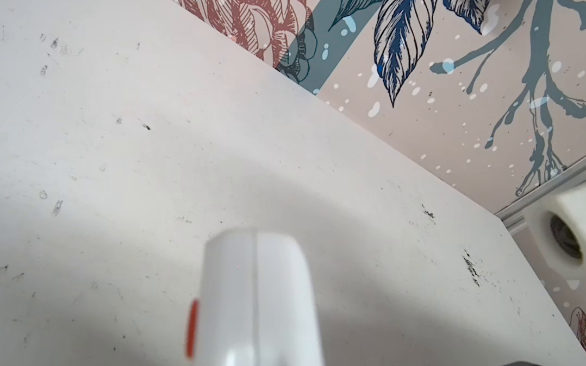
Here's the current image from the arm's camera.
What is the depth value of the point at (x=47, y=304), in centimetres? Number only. 16.7
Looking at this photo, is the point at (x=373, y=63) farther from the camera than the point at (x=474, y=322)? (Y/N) Y
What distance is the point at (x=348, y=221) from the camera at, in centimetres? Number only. 42.2
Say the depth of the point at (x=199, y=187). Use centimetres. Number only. 29.1
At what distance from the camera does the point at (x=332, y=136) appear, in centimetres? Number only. 54.0
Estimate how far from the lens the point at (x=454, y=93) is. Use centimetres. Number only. 69.6
